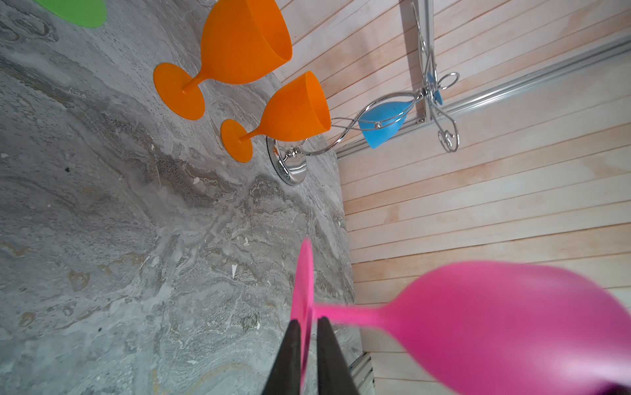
the orange goblet near [296, 116] z distance from camera = 0.311 metres
the orange goblet near [296, 116] lateral position vs fingertips = 0.013 metres to the left
